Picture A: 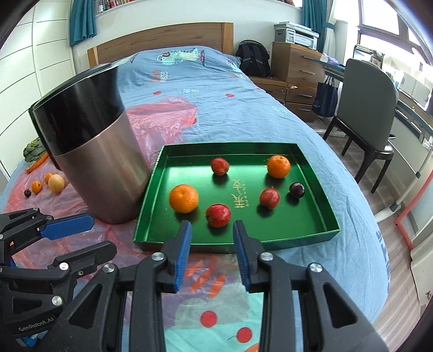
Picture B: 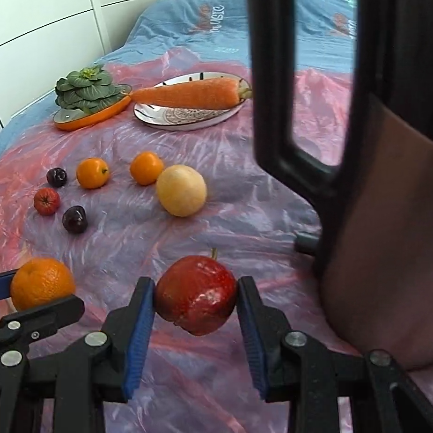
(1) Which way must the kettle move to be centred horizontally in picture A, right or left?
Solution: right
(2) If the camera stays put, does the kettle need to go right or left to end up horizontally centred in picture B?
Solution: left
